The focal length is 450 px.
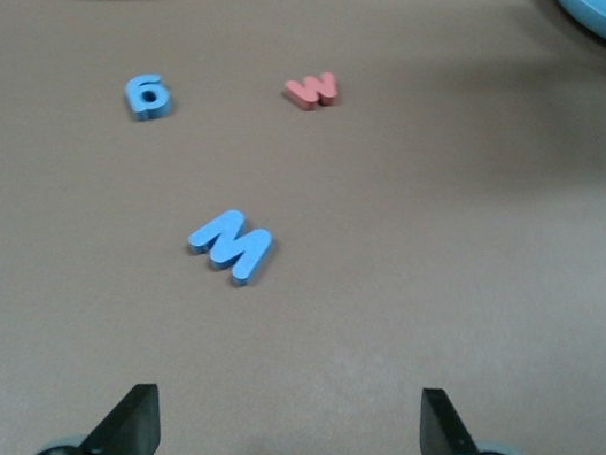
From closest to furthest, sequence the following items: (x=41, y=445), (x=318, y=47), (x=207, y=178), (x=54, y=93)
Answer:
1. (x=41, y=445)
2. (x=207, y=178)
3. (x=54, y=93)
4. (x=318, y=47)

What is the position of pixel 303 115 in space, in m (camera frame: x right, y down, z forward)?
(0.001, -0.075, 0.300)

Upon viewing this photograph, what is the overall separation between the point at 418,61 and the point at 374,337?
23.0cm

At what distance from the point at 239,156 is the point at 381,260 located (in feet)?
0.352

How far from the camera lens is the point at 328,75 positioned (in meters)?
0.313

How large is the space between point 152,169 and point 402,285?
6.22 inches

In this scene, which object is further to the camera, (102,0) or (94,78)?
(102,0)

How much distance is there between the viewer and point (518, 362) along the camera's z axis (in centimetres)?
21.6

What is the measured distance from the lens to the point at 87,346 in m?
0.204

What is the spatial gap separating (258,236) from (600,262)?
20.1 centimetres

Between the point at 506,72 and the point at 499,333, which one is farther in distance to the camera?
the point at 506,72

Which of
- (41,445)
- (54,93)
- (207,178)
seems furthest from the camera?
(54,93)

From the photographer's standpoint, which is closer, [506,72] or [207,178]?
[207,178]

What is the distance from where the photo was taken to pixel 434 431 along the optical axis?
0.422 ft

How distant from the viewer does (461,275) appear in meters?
0.242

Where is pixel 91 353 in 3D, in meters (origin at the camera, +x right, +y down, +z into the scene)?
(-0.096, 0.057, 0.202)

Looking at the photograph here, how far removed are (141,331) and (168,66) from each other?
194 millimetres

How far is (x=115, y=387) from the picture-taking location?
0.195 meters

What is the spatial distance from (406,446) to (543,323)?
0.334 feet

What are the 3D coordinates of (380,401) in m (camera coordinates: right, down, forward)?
(0.036, 0.080, 0.200)

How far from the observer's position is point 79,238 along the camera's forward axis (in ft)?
0.770

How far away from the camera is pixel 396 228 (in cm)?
25.6

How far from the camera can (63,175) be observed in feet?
0.841
